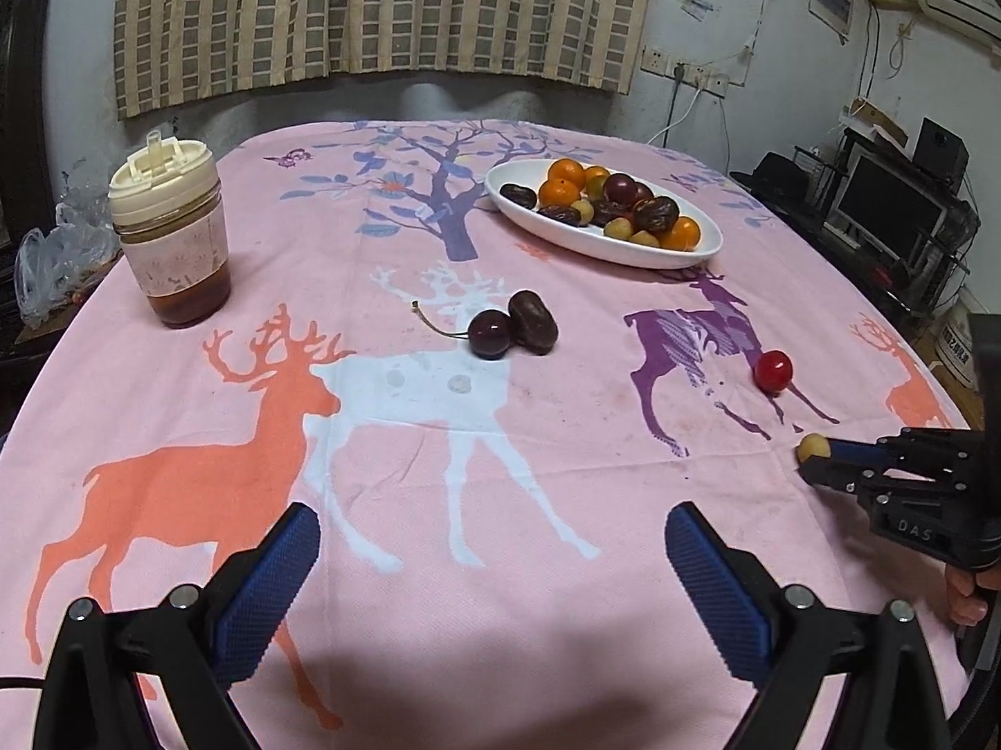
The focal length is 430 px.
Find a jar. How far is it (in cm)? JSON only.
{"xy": [164, 194], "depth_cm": 17.9}
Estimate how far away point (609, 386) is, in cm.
25.0
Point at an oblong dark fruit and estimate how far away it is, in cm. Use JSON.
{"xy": [533, 322], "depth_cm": 24.6}
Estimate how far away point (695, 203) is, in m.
0.54
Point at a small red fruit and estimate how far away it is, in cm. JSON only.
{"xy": [772, 369], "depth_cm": 25.4}
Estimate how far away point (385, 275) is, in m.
0.30
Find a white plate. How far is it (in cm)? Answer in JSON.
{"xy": [529, 173], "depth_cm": 45.7}
